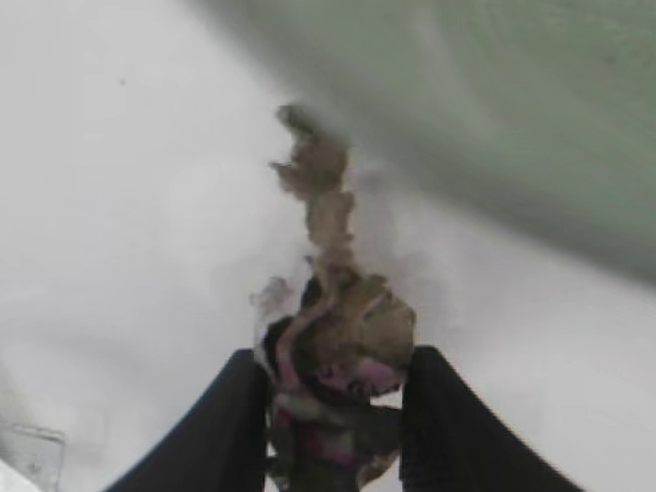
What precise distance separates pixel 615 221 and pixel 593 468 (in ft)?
0.188

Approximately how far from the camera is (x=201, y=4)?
112mm

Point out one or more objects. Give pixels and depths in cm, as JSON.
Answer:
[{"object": "basket", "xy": [575, 95], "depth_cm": 11.5}, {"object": "pinkish paper scrap", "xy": [341, 350], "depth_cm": 10.6}]

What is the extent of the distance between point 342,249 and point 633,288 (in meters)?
0.058

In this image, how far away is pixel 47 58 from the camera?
0.117m

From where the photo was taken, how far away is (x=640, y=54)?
110 millimetres

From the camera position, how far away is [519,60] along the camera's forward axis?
11.3cm

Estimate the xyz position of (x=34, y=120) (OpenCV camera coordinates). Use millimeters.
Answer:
(-54, -23, 122)

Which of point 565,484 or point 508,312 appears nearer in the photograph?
point 565,484

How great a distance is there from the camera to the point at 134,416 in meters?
0.145

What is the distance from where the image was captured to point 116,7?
0.113 metres

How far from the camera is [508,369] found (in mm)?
136

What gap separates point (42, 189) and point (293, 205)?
0.048 m

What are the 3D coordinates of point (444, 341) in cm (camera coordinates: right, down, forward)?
(2.4, 2.0, 13.5)

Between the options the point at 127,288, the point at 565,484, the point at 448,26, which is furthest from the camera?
the point at 127,288

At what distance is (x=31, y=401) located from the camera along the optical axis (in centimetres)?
14.3

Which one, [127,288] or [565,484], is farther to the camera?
[127,288]

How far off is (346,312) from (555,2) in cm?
6.2
